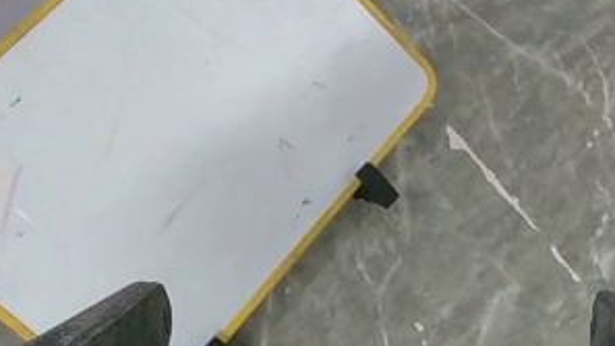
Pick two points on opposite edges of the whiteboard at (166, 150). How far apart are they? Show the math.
Physical size ≈ 20.6 cm
Opposite edges: (36, 20), (284, 269)
Size in the image = √((284 - 36)² + (269 - 20)²) = 351 px
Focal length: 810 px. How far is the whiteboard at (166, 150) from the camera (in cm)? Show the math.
Depth = focal length · physical size / size in the image = 810 · 20.6 / 351 = 47.5 cm
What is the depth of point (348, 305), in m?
0.523
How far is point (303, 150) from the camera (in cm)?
51.9
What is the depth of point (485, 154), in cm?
56.1
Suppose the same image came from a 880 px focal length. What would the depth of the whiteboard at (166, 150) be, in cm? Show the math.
Depth = focal length · physical size / size in the image = 880 · 20.6 / 351 = 51.6 cm
